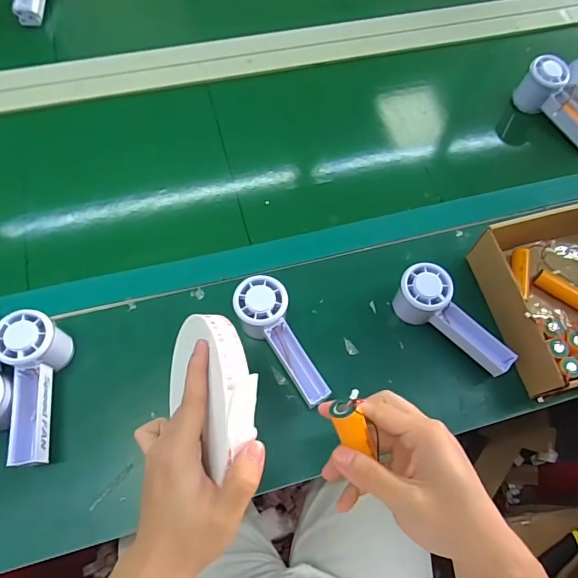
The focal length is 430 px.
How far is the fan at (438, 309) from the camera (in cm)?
48.7
